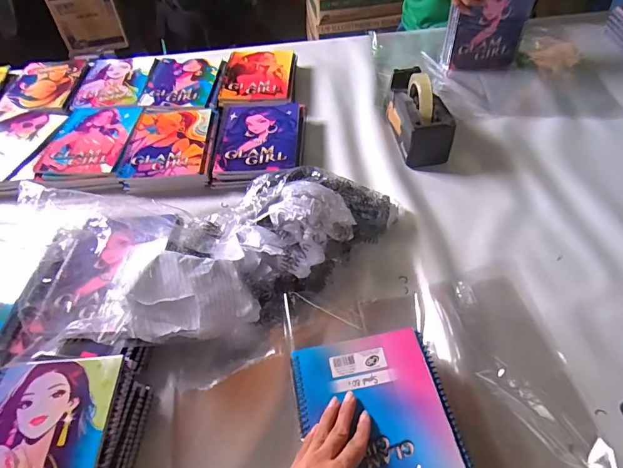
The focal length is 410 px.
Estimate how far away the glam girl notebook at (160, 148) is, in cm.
80.2
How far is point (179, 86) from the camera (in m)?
0.922
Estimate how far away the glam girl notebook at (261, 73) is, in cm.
93.5
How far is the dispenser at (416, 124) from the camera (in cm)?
77.1
